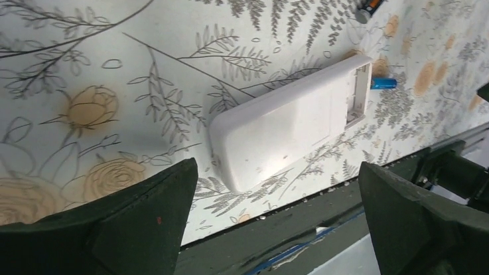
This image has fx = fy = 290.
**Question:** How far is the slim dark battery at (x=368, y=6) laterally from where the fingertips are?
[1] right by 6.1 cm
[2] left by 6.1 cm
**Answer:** 1

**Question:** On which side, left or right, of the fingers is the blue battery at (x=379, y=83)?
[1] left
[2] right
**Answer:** 2

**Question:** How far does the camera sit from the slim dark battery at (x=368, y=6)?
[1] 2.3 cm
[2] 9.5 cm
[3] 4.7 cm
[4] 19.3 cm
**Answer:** 4

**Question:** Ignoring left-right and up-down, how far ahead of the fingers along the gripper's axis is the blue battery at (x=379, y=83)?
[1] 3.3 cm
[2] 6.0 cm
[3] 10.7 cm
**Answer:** 3

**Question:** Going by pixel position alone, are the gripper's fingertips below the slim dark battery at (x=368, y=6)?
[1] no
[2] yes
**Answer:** 2

